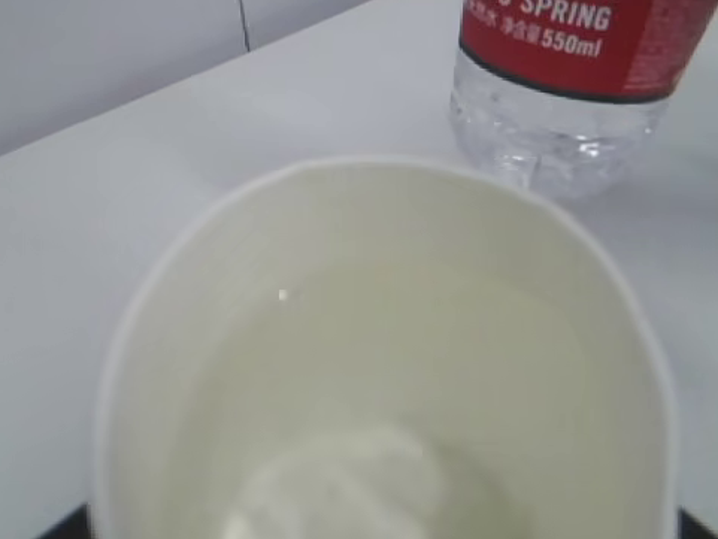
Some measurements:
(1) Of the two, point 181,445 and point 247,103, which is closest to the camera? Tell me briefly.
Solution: Point 181,445, it seems.
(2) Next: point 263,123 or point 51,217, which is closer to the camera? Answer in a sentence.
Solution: That would be point 51,217.
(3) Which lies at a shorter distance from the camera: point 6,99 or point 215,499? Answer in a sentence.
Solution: Point 215,499 is nearer the lens.
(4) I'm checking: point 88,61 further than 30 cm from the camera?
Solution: Yes.
